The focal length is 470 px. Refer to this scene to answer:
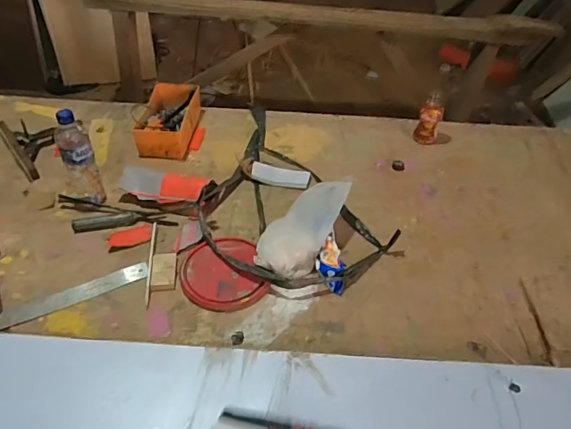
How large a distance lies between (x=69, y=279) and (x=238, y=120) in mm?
678

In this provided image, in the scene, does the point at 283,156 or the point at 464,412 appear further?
the point at 283,156

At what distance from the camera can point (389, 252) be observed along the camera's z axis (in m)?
0.990

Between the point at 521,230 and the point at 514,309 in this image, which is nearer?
the point at 514,309

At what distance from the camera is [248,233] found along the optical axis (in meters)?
1.025

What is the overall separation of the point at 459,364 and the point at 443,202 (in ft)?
1.524

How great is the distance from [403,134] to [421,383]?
801 millimetres

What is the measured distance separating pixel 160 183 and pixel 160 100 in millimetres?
378

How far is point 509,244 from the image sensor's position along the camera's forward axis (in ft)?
3.431

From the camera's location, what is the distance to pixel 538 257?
1014 millimetres

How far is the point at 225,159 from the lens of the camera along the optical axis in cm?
123.0

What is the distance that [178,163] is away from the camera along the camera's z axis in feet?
3.978

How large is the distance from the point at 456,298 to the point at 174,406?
556 mm

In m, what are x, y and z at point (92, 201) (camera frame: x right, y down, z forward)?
(-0.456, -0.032, 1.107)

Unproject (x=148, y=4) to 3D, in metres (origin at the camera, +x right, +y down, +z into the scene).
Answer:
(-0.607, -0.932, 2.081)

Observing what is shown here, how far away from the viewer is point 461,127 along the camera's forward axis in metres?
1.368

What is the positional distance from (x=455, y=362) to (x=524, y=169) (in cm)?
70.3

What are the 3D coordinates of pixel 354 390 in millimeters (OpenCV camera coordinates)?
(110, 280, 743)

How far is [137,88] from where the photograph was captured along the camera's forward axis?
250.0 cm

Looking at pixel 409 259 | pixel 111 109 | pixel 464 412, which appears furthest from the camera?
pixel 111 109

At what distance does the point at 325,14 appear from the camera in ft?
7.174

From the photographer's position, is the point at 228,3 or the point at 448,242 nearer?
the point at 448,242

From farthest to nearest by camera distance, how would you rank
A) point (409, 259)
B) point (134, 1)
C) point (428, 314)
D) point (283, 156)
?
1. point (134, 1)
2. point (283, 156)
3. point (409, 259)
4. point (428, 314)
